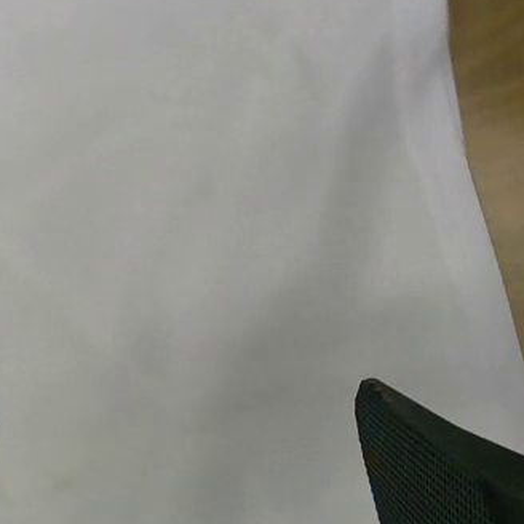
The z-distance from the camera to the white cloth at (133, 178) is 26.7 centimetres.
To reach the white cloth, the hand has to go left.
